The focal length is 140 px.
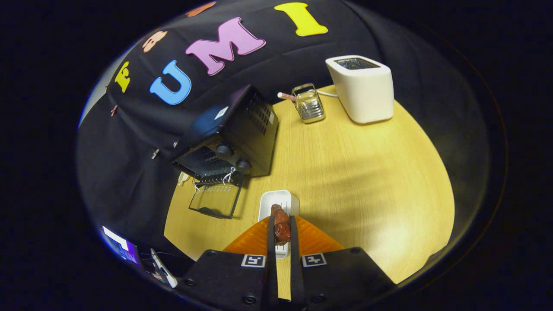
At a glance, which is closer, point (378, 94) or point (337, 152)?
point (378, 94)

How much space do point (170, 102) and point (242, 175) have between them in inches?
32.71

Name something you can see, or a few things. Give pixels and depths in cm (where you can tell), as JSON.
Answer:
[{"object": "white tray", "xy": [278, 199], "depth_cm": 28.1}, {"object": "toaster oven", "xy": [229, 138], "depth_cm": 25.9}, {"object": "food", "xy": [281, 225]}]

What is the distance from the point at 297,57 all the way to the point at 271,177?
607 millimetres

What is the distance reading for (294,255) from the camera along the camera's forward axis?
7.1 centimetres

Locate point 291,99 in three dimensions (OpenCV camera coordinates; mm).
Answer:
(30, -194, 350)

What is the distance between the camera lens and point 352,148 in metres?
0.293

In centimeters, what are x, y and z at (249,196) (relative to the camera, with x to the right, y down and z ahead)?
(-8.6, 11.2, 37.1)

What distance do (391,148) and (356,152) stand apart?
0.085 meters

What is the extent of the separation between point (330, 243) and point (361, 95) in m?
0.293

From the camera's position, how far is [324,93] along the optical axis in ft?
1.505

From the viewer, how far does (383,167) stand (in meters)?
0.229

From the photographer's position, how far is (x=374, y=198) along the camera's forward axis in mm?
211

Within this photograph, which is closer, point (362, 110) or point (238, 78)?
point (362, 110)

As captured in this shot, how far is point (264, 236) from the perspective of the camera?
0.097m

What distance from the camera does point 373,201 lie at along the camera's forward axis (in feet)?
0.682

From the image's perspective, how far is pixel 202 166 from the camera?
20.08 inches

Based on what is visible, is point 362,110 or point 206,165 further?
point 206,165
